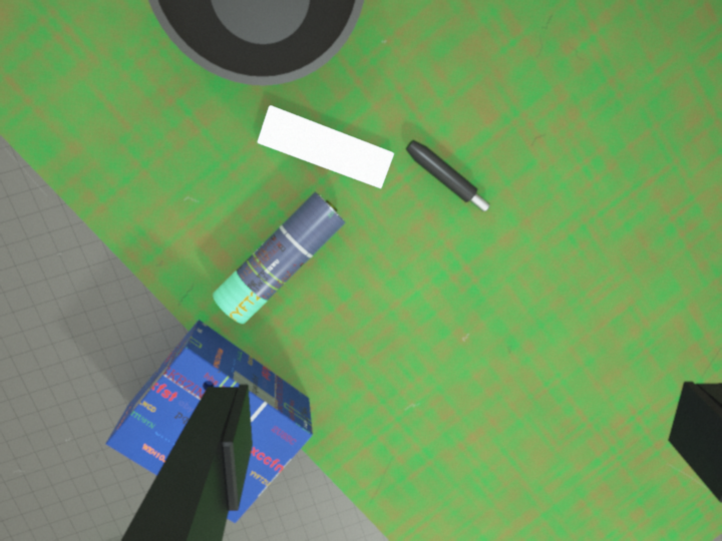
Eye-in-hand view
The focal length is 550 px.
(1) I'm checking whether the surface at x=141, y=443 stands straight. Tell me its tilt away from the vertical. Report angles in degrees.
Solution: approx. 90°
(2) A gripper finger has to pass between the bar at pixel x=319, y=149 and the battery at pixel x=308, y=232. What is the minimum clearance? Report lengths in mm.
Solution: approx. 13 mm
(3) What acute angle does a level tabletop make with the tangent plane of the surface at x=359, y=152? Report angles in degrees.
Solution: approx. 0°
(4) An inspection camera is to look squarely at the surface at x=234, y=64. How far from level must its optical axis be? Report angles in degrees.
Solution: approx. 23°
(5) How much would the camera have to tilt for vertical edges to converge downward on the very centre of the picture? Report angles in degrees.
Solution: approx. 16°
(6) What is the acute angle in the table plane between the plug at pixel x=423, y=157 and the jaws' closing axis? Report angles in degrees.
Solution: approx. 37°
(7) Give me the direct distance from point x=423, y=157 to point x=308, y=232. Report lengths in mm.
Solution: approx. 67 mm
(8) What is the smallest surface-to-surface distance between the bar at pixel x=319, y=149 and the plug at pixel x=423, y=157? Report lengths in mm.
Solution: approx. 6 mm
